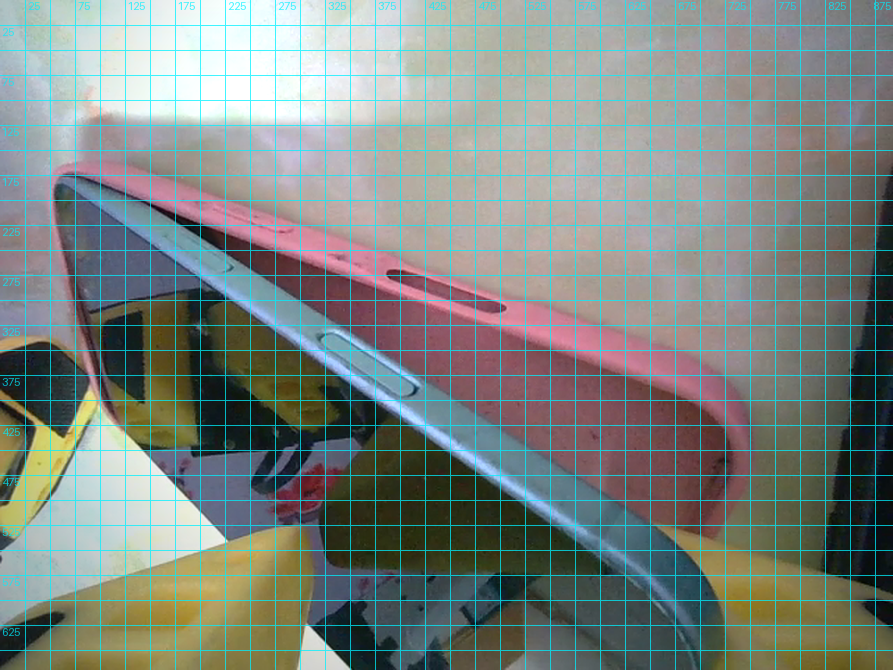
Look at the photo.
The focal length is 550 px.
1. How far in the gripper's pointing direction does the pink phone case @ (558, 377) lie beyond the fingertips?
0.9 centimeters
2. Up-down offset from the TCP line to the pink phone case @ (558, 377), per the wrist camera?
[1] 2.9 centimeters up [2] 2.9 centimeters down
1
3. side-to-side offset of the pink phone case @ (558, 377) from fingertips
1.6 centimeters to the right
